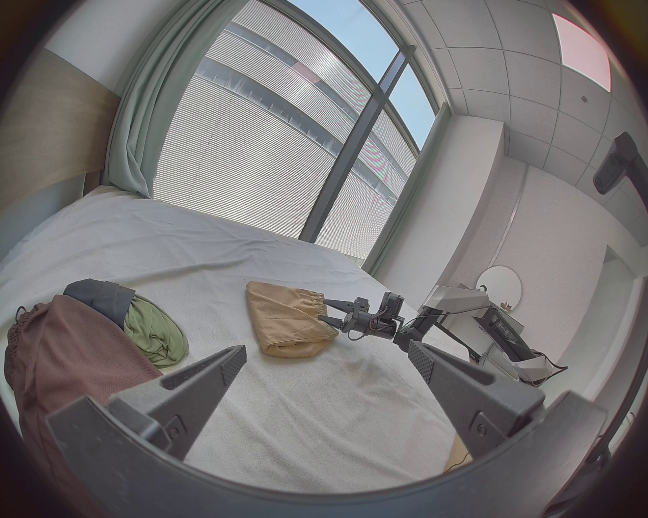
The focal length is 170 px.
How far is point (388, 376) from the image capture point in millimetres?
431

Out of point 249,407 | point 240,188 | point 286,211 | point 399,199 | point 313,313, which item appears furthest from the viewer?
point 399,199

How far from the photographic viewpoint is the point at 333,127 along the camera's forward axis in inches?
50.79

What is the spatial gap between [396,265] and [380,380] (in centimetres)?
191.4

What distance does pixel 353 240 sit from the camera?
6.570 feet

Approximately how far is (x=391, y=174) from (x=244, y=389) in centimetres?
224.4

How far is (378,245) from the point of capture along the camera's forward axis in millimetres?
2140

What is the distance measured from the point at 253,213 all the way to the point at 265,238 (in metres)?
0.355

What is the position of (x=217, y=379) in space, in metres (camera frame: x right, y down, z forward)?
(-0.047, 0.053, 0.060)

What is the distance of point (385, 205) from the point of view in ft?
6.723

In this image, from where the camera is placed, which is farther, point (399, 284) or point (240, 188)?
point (399, 284)

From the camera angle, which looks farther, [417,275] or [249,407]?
[417,275]

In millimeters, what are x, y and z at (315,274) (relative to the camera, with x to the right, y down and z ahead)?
(-44, 76, 915)

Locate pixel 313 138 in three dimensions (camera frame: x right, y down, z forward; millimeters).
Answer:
(-82, -984, 1246)

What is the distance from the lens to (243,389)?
0.805 ft

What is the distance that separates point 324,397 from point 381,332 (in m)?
0.219

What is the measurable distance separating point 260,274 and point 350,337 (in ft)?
1.282

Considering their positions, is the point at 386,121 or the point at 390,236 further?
the point at 390,236

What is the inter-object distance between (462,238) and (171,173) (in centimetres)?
268.5

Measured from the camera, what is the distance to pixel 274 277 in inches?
26.46

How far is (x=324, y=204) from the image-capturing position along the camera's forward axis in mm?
1530

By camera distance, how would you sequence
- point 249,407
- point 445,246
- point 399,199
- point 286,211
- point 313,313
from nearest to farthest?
point 249,407 → point 313,313 → point 286,211 → point 445,246 → point 399,199

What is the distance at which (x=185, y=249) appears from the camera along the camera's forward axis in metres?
0.513
